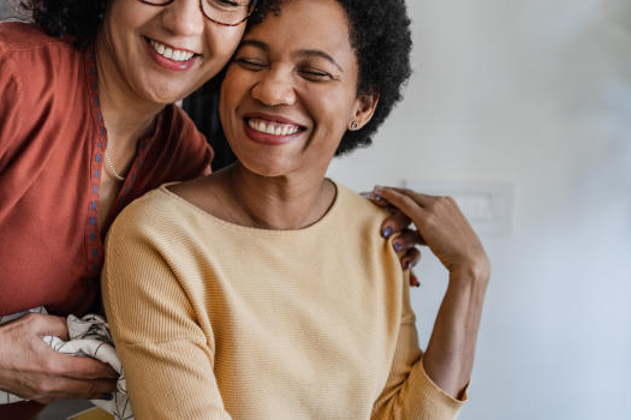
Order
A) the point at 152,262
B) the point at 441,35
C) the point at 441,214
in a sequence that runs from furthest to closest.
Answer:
the point at 441,35 → the point at 441,214 → the point at 152,262

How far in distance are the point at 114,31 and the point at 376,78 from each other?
1.36ft

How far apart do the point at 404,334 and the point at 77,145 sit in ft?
1.94

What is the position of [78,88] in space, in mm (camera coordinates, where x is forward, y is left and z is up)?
(1369, 322, 165)

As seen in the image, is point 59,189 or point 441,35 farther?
point 441,35

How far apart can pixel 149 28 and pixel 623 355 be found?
178 cm

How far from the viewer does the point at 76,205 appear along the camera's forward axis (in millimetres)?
1368

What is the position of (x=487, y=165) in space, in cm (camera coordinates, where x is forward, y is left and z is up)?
(236, -40, 11)

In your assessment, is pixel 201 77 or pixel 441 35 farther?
pixel 441 35

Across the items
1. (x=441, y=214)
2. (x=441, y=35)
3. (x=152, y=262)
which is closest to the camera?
(x=152, y=262)

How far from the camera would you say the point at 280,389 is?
138 centimetres

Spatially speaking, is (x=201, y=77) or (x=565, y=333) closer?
(x=201, y=77)

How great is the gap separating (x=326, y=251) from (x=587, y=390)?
4.41 feet

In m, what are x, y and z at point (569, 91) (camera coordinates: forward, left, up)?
(2.44, -0.61, 0.28)

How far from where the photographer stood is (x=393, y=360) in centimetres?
157

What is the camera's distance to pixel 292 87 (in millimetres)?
1406

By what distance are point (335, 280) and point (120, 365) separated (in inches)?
13.6

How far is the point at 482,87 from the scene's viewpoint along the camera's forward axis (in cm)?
234

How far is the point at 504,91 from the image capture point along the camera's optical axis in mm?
2363

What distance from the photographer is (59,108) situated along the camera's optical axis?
134cm

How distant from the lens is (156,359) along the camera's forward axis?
4.05ft

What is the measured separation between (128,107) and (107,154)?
0.08 metres

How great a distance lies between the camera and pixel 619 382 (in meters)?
2.64
